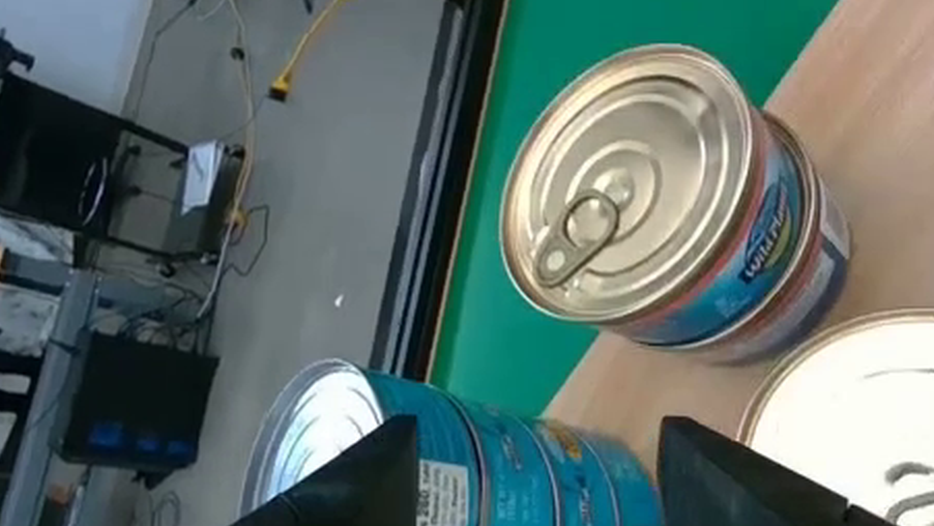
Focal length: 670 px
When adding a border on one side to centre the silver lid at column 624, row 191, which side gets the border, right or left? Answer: Right
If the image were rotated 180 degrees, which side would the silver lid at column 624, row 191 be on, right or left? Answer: Left
